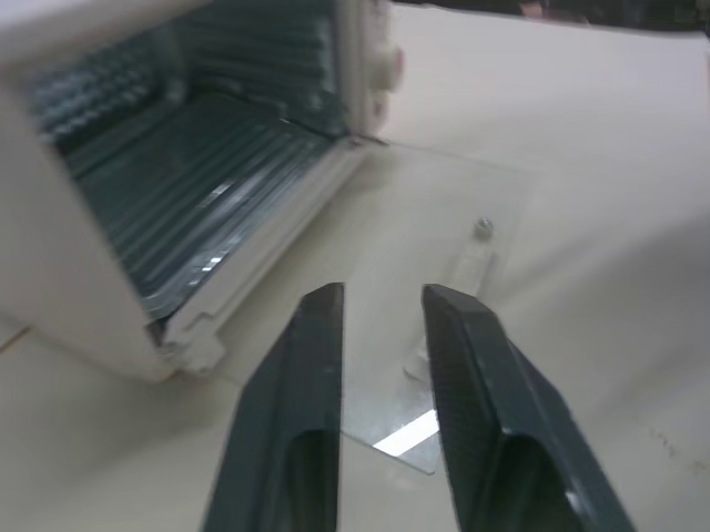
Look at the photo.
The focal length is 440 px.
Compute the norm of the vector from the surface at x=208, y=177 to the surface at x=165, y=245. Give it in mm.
71 mm
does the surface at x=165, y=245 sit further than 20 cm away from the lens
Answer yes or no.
Yes
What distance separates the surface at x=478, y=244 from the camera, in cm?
31.5 cm
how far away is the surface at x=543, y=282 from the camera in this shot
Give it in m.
0.288 m
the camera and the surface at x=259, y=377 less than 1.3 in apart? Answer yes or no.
No
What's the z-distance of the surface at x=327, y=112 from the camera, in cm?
35.9 cm
